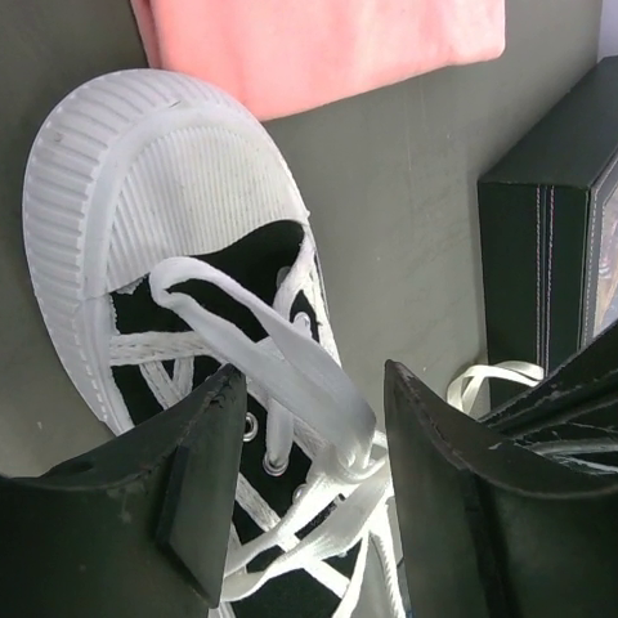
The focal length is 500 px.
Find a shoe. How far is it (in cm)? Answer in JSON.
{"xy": [171, 251], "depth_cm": 13.4}
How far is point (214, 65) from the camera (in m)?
0.161
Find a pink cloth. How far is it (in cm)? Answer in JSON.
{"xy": [290, 57], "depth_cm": 18.4}
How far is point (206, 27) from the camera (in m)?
0.156
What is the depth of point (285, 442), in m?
0.150
